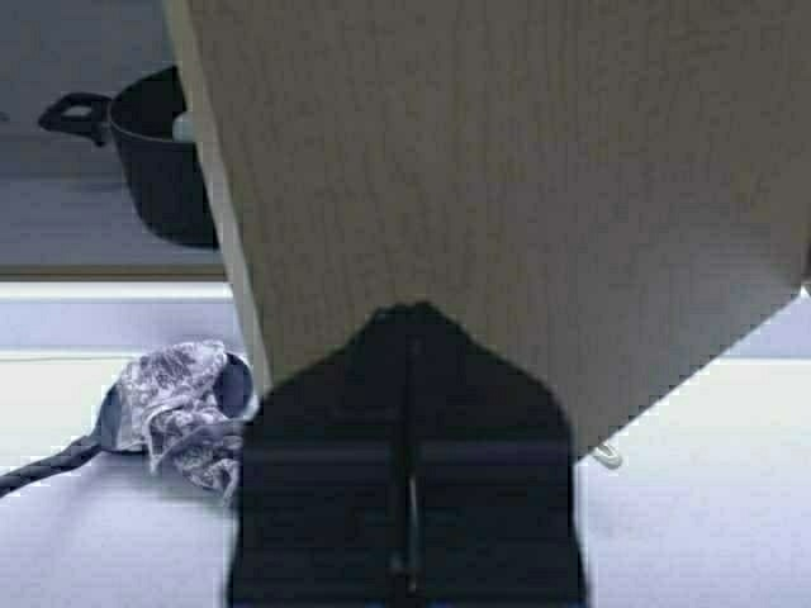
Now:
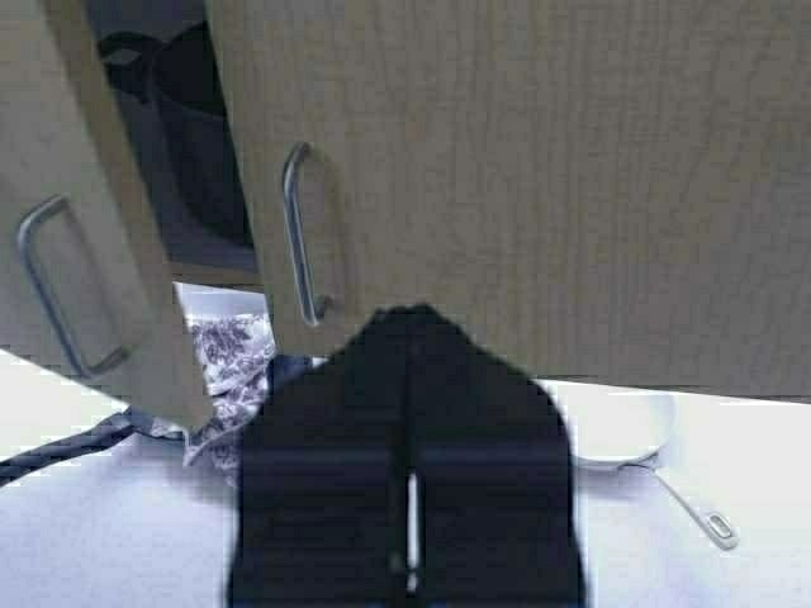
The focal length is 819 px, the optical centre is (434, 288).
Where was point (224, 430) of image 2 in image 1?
[183, 436]
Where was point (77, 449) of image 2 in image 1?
[49, 469]
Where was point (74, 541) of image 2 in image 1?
[56, 549]
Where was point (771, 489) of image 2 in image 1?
[653, 426]
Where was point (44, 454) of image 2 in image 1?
[24, 474]
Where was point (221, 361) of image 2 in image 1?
[170, 385]
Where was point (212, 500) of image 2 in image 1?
[178, 499]
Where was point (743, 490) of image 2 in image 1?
[631, 430]
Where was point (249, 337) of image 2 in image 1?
[193, 361]
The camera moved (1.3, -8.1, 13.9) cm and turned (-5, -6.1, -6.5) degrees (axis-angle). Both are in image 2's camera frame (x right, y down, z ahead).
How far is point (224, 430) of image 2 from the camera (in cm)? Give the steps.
Same point in image 1: (183, 436)
Lens distortion: small
Corrected for the turn = (183, 436) rotated by (5, 6.1, 6.5) degrees = (267, 337)
Shift in y = 337 - 430 = -93 px
Pixels from centre = 337 - 288 = 49 px
Depth = (focal length · move down - pixels from centre · move ahead) / shift = (819 · (-8.1) - 49 · 13.9) / (-93) = (-6633.9 - 681.1) / (-93) = -7315 / (-93) = 78.7 cm
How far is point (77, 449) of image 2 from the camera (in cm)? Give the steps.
Same point in image 1: (49, 469)
Lens distortion: small
Corrected for the turn = (49, 469) rotated by (5, 6.1, 6.5) degrees = (142, 352)
Shift in y = 352 - 449 = -97 px
Pixels from centre = 352 - 288 = 64 px
Depth = (focal length · move down - pixels from centre · move ahead) / shift = (819 · (-8.1) - 64 · 13.9) / (-97) = (-6633.9 - 889.6) / (-97) = -7523.5 / (-97) = 77.6 cm
